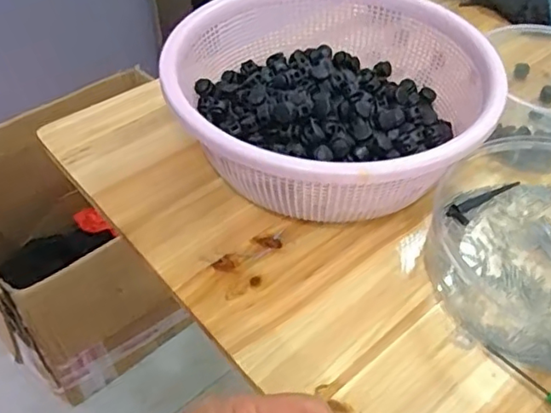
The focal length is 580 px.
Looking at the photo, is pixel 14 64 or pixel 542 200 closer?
pixel 542 200

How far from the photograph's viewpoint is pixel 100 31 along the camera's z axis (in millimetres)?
1365

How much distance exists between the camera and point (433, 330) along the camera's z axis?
0.416 meters

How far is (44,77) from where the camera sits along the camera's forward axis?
4.361 ft

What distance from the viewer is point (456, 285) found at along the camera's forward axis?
0.440 m

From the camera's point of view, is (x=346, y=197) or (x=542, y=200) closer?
(x=346, y=197)

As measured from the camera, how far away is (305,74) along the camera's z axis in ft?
1.716

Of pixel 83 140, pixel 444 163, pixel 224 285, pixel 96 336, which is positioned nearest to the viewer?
pixel 444 163

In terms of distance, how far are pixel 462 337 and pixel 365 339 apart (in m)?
0.071

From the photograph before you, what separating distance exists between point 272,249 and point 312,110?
0.392 feet

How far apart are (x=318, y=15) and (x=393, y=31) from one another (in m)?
0.099

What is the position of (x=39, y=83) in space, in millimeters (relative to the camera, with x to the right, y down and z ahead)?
(-531, -279, 1341)

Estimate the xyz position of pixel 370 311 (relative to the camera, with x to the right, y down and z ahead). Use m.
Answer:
(0.071, 0.079, 0.430)

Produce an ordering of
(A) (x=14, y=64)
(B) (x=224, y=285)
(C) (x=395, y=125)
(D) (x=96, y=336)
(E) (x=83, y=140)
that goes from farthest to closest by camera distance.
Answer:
1. (A) (x=14, y=64)
2. (D) (x=96, y=336)
3. (E) (x=83, y=140)
4. (C) (x=395, y=125)
5. (B) (x=224, y=285)

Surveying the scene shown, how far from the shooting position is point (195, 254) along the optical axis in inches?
18.45

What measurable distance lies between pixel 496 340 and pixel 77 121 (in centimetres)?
43.5

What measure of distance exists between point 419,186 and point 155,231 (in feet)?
0.710

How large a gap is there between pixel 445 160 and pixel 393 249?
4.00 inches

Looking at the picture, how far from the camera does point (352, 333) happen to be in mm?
417

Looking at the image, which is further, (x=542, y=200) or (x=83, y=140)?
(x=83, y=140)

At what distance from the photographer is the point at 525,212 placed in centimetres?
49.3

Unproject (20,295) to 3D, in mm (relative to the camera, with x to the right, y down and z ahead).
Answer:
(-384, 134, 899)

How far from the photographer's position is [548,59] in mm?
675
